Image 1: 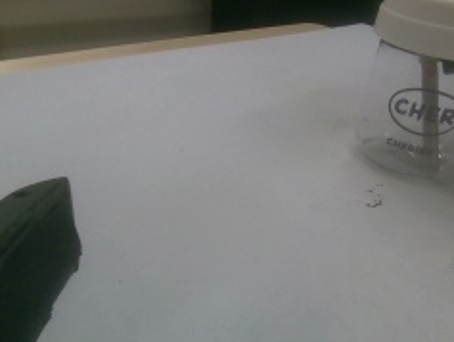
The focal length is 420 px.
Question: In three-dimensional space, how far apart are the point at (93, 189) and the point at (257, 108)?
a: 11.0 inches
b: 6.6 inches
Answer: b

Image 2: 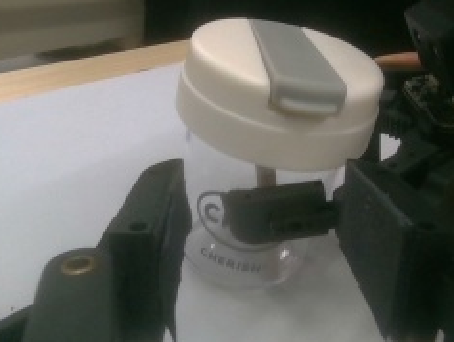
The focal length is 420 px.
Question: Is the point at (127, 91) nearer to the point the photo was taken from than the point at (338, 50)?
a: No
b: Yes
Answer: a

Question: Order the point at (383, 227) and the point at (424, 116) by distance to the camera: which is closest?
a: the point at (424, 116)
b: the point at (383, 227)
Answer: b

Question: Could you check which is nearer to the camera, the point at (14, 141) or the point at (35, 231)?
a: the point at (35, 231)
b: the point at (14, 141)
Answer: a

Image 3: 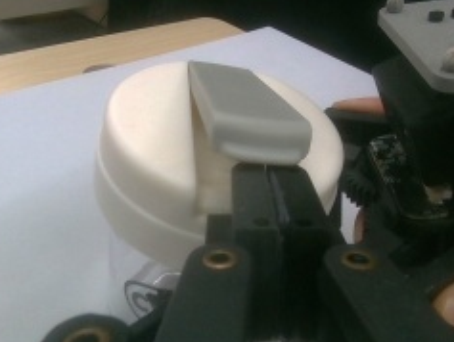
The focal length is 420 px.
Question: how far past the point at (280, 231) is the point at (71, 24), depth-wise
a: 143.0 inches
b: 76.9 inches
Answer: b

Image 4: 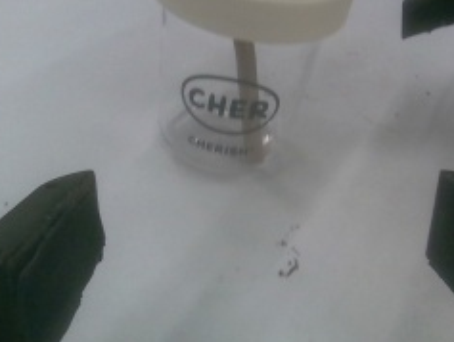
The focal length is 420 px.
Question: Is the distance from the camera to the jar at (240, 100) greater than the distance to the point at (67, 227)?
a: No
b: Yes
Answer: b

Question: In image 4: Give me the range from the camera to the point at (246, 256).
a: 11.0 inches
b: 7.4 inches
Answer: b

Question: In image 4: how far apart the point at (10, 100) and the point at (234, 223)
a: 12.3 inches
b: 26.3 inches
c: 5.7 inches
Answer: c

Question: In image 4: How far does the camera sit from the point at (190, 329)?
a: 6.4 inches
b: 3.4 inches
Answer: a

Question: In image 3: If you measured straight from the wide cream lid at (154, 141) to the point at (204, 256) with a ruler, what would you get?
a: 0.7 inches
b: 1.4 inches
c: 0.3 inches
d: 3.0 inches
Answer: b

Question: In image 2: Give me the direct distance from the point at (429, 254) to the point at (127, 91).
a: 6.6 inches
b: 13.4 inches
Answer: b

